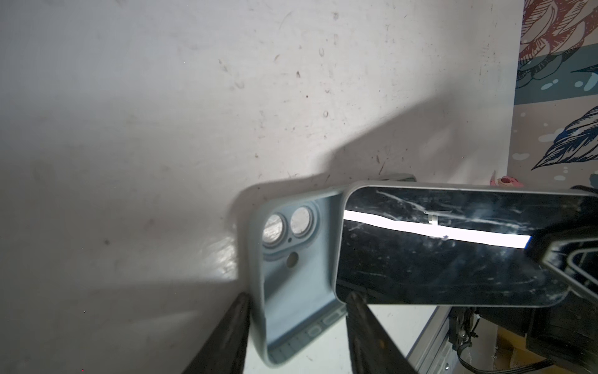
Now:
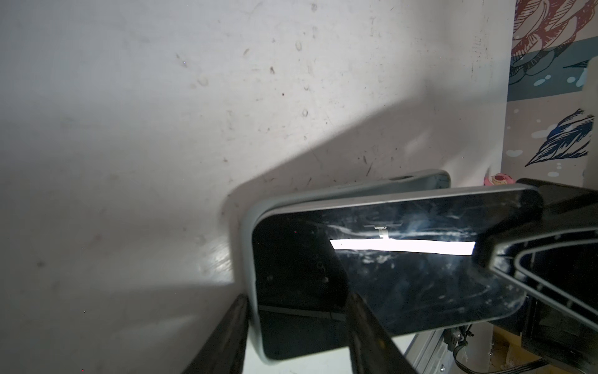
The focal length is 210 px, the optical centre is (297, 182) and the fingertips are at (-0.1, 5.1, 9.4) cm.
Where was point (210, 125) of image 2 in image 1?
[244, 123]
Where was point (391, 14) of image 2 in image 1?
[405, 21]
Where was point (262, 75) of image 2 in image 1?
[289, 79]
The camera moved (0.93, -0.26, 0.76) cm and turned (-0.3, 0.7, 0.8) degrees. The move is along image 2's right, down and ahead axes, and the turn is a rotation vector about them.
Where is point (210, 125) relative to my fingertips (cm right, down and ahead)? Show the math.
In image 1: (244, 123)
Lens distortion: small
Without the rotation = (244, 123) rotated by (0.3, -0.7, -0.8) degrees = (240, 122)
Parallax in x = 240 - 210 = 30 px
Pixels from centre = 240 - 297 = -57 px
Depth = (focal length × move right - pixels from centre × move ahead) / parallax = (210 × 0.93 - (-57) × 0.76) / 30 = (195.3 - (-43.32)) / 30 = 238.62 / 30 = 8.0 cm
Right of the camera ≈ -3.3 cm
Down from the camera ≈ -2.0 cm
From the fingertips = (right, down, depth) - fingertips = (-3.3, -2.0, 8.0) - (-0.1, 5.1, 9.4) = (-3.2, -7.1, -1.4) cm
Would the fingertips close on that exact spot? no
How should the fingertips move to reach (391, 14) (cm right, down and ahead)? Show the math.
In image 1: (405, 21)
Lens distortion: small
Without the rotation = (405, 21) rotated by (0.3, -0.7, -0.8) degrees = (400, 19)
Parallax in x = 400 - 391 = 9 px, too small to triangulate
Depth by eye ≈ 14.2 cm
Right of the camera ≈ 6.4 cm
Down from the camera ≈ -10.6 cm
From the fingertips = (right, down, depth) - fingertips = (6.4, -10.6, 14.2) - (-0.1, 5.1, 9.4) = (6.5, -15.7, 4.8) cm
Would the fingertips close on that exact spot? no
